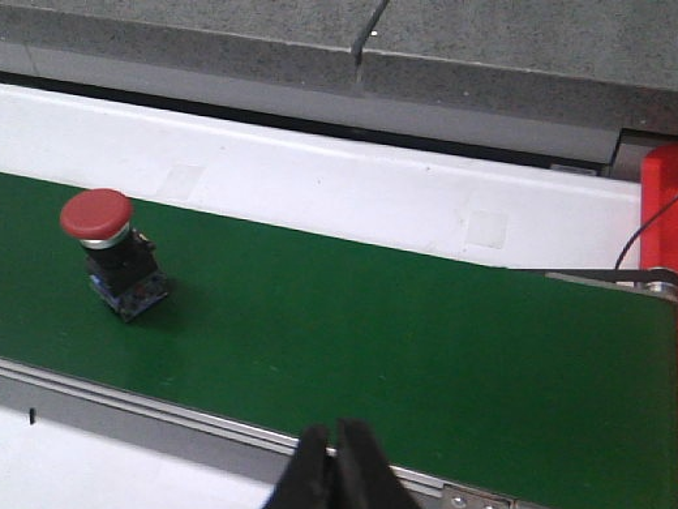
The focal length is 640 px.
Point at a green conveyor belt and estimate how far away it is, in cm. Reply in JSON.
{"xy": [523, 385], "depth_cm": 34.8}
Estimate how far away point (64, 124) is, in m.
0.649
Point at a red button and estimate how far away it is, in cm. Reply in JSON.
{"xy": [94, 214], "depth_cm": 33.8}
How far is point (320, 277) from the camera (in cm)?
40.6
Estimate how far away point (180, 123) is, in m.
0.644
